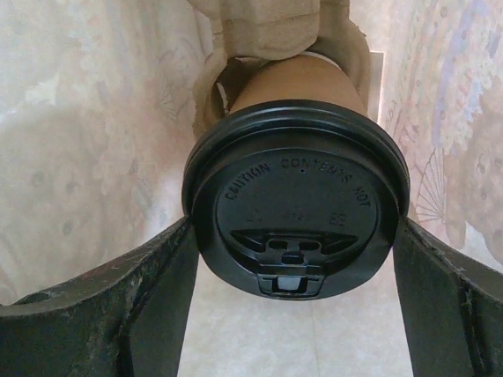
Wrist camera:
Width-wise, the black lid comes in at 3.2 inches.
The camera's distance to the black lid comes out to 5.3 inches.
